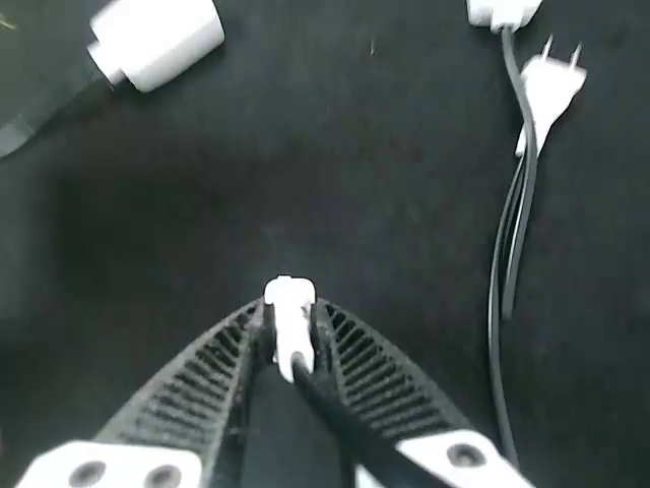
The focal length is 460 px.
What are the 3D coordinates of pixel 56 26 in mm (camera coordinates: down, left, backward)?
(-94, 118, -207)

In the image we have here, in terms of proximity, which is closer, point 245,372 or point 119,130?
point 245,372

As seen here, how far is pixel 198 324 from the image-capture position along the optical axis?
0.185 m

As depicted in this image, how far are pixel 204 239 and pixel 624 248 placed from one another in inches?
6.54

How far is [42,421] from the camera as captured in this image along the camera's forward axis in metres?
0.183

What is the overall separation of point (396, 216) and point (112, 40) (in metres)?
0.137

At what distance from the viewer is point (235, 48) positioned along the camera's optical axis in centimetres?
20.0

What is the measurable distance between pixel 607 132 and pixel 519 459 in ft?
0.435

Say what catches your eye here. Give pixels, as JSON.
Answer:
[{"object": "black cord", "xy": [335, 408]}]

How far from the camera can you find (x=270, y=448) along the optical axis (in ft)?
0.584

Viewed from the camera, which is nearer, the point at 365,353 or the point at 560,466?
the point at 365,353

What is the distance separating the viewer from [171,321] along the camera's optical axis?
0.186 meters

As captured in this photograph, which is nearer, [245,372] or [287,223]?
[245,372]

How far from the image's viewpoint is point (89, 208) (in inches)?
7.63

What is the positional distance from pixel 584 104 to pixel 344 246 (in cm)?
11.4

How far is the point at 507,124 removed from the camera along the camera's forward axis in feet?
0.621

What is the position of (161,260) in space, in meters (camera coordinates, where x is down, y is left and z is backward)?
(0.010, 0.064, -0.189)

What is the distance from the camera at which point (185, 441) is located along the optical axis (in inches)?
3.10
